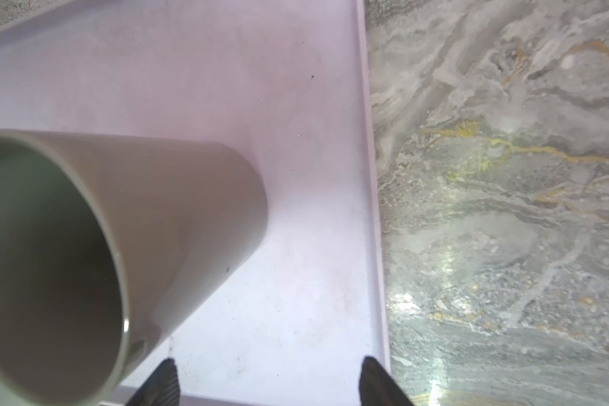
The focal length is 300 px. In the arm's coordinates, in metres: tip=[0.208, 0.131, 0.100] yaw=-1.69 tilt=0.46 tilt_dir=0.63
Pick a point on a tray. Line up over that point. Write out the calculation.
Tray: pixel (217, 46)
Going straight down, the gripper lands at: (314, 276)
Error right in the image ≈ -0.059 m
Error up in the image ≈ 0.125 m
Image right, in the arm's axes = (cos(yaw), sin(yaw)) = (cos(-1.69), sin(-1.69)) = (-0.119, -0.993)
Image up, in the arm's axes = (-sin(yaw), cos(yaw)) = (0.993, -0.119)
Move = error right × image right + error up × image up = -0.059 × (-0.119, -0.993) + 0.125 × (0.993, -0.119) = (0.131, 0.044) m
New position = tip + move = (0.208, 0.131) + (0.131, 0.044) = (0.339, 0.175) m
Length of the move = √(0.131² + 0.044²) = 0.138 m
Lined up already (within 0.02 m)? 0.138 ≥ 0.02, so no
